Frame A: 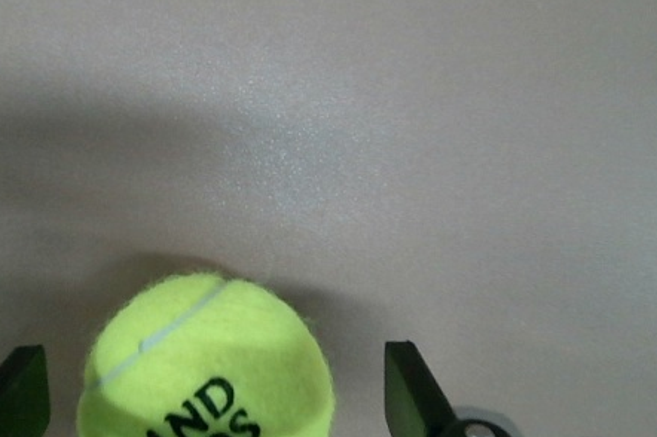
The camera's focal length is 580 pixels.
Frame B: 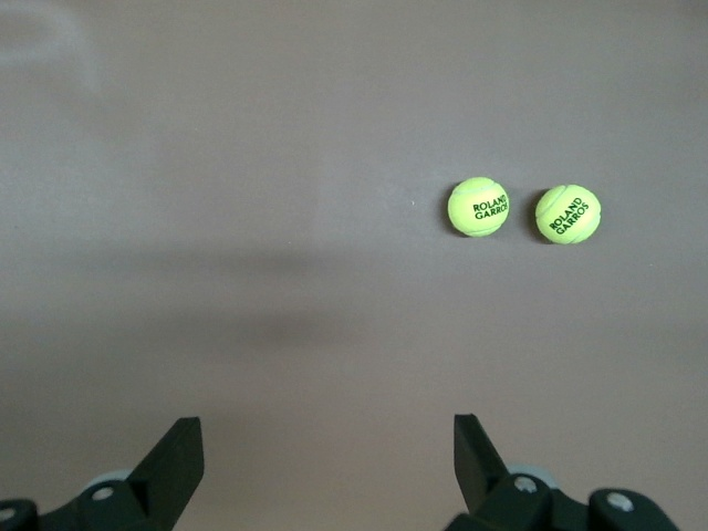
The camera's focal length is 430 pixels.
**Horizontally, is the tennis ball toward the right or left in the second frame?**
right

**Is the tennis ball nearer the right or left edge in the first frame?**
left

